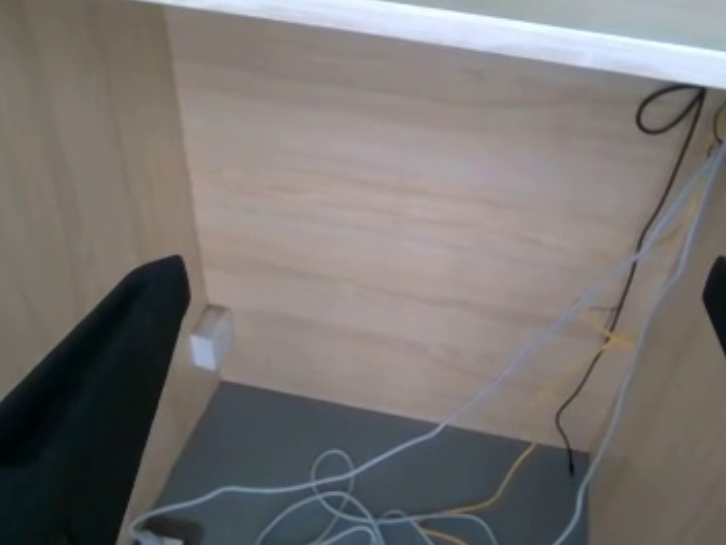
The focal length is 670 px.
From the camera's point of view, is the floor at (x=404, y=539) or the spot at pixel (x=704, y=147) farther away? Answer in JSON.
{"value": "floor at (x=404, y=539)"}
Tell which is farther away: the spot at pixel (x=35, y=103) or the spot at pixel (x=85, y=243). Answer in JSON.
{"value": "spot at pixel (x=85, y=243)"}
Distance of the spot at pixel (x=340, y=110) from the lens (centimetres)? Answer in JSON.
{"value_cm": 90.8}
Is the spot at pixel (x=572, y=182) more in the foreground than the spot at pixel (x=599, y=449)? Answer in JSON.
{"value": true}
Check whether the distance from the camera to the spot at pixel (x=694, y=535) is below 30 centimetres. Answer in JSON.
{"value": false}
